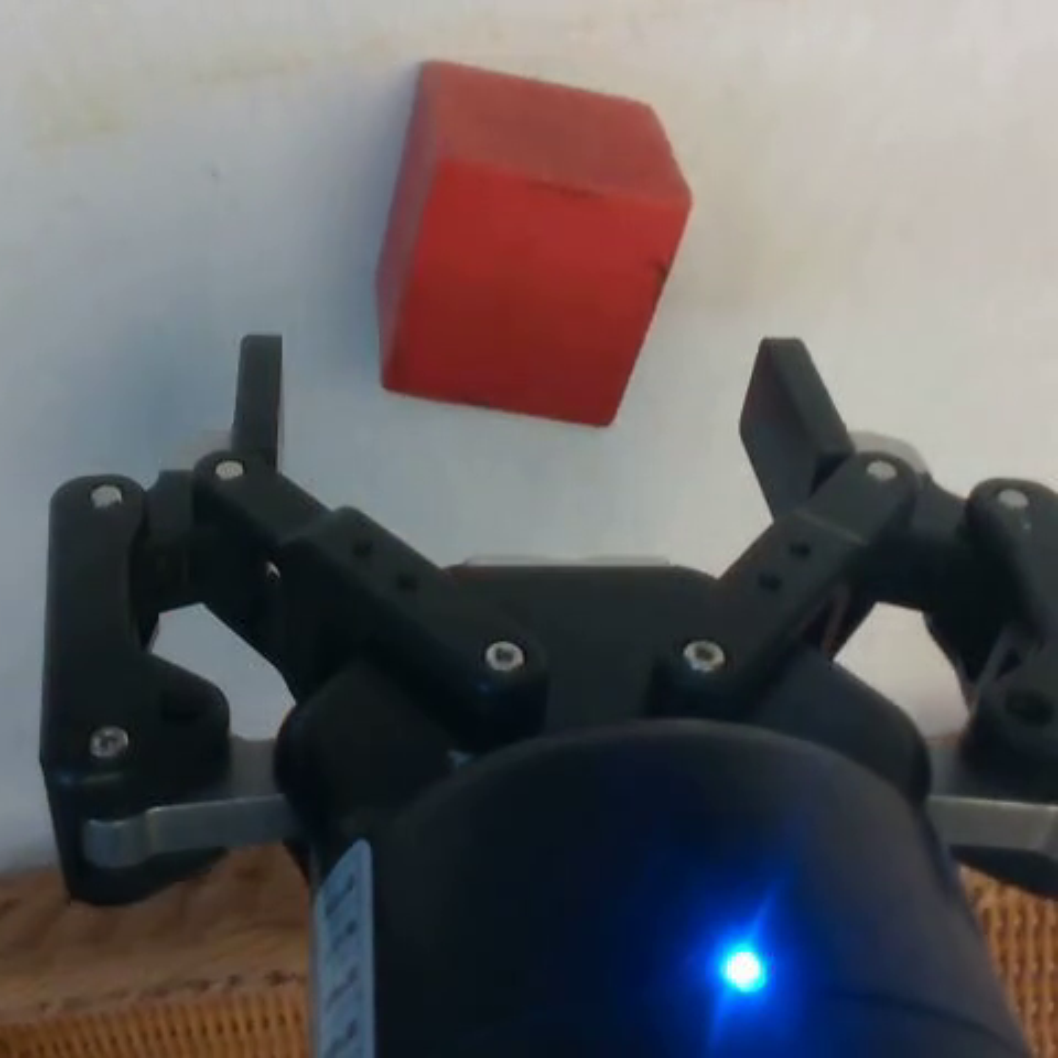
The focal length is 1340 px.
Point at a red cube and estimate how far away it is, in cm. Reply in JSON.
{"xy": [530, 245], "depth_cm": 24.2}
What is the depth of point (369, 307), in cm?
31.1
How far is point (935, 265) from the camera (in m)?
0.305
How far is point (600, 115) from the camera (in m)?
0.265
